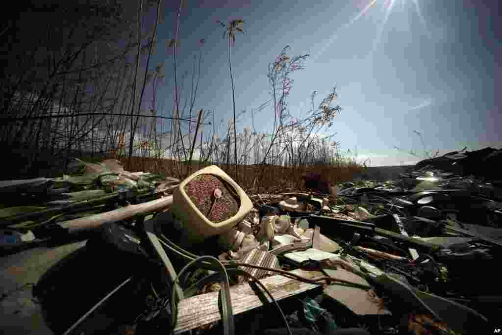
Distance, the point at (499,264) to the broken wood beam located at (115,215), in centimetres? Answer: About 102.1 cm apart.
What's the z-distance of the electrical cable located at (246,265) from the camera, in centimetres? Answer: About 47.1 cm from the camera.
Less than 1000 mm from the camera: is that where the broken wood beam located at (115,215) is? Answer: Yes.
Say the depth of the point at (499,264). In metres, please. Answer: It's roughly 0.550 m from the lens.
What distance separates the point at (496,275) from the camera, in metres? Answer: The depth is 0.545 m.
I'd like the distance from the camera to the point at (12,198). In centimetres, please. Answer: Close to 55.7 cm.
